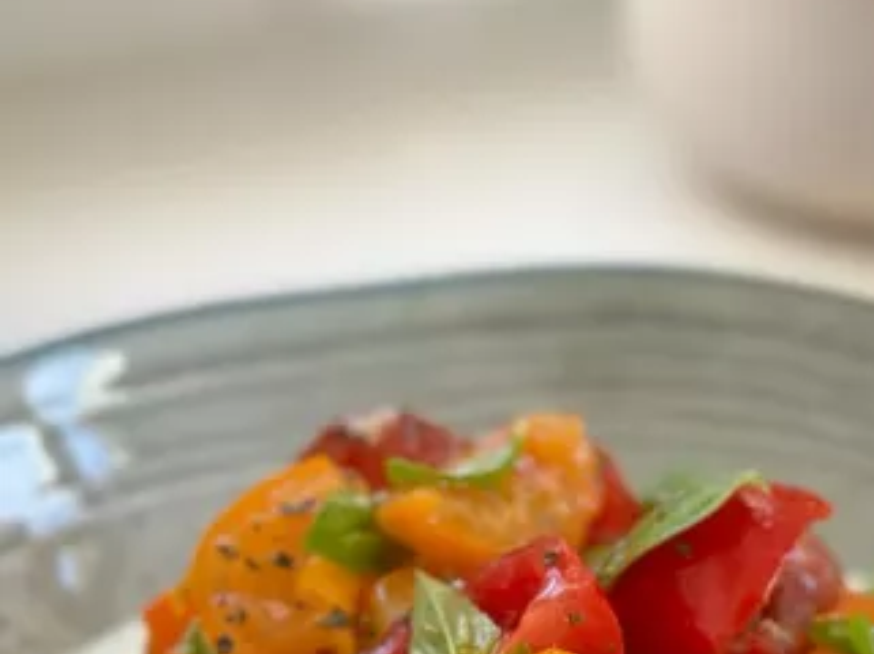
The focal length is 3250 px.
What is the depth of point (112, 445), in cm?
54.4
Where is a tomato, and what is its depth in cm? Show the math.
Location: (711, 579)
Opposite edges: (630, 652), (807, 491)
Apparent size = √((807 − 630)² + (652 − 491)²) = 239 px
Physical size ≈ 3.4 cm
Depth = focal length × physical size / apparent size = 3250 × 3.4 / 239 = 46.2 cm
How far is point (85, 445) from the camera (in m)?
0.539
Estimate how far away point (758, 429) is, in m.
0.578
